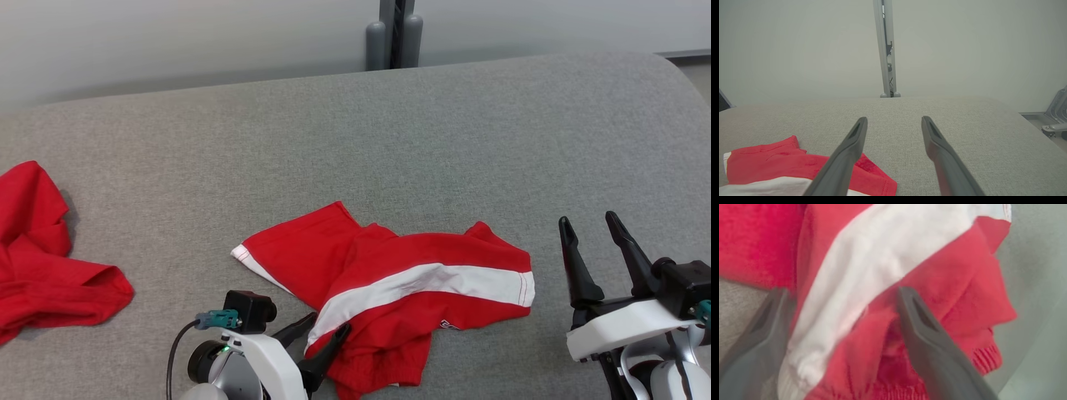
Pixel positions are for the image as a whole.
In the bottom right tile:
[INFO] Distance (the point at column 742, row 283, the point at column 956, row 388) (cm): 10.2
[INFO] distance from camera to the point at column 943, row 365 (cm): 7.6
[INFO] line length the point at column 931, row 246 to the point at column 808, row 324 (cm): 5.6
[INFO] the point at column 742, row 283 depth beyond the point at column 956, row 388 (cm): 4.7
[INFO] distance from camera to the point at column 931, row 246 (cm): 10.8
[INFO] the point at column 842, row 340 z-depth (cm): 9.5
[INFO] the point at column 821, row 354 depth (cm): 9.1
